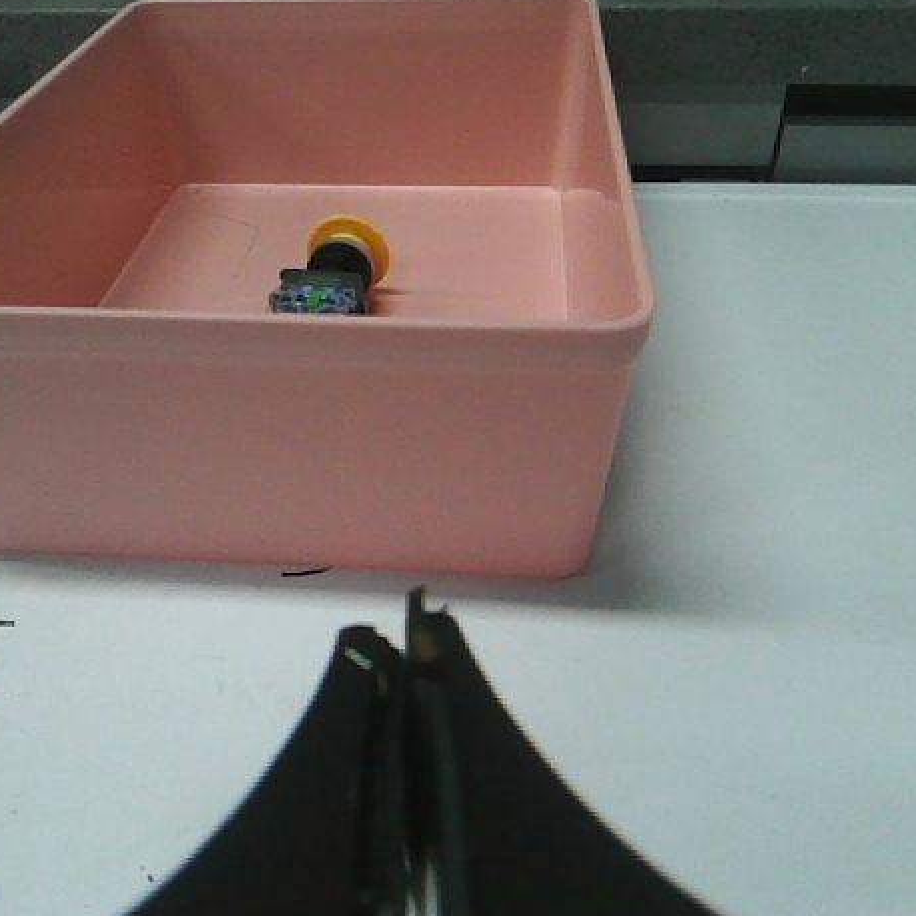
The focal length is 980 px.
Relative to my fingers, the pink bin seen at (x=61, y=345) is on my left.
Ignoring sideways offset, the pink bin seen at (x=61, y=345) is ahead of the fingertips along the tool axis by 16.5 centimeters.
